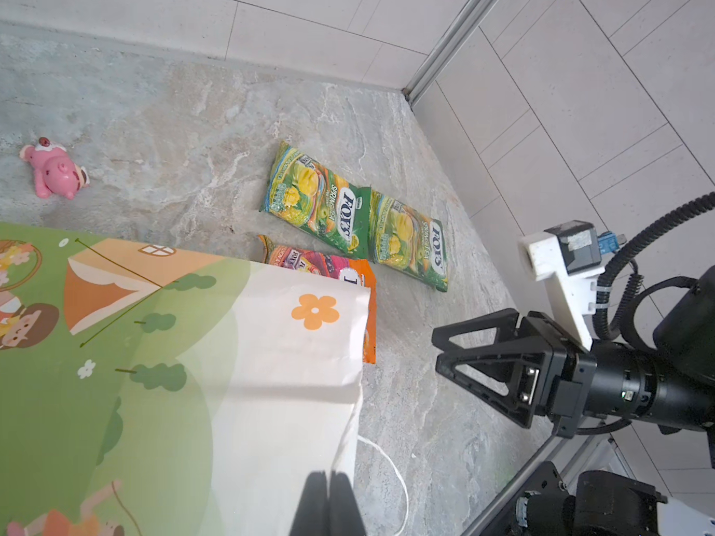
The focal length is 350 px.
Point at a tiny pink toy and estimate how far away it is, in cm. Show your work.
Position in the image: (58, 175)
Endpoints: (35, 184), (67, 155)
Size in pixels = √((67 − 35)² + (184 − 155)²) = 43 px
Physical size ≈ 4.2 cm
Depth = focal length × physical size ÷ size in pixels = 350 × 4.2 ÷ 43 = 34.2 cm
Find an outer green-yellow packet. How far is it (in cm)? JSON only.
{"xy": [408, 236], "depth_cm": 56.5}
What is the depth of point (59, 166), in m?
0.345
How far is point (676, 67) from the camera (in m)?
0.511
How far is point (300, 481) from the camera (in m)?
0.153
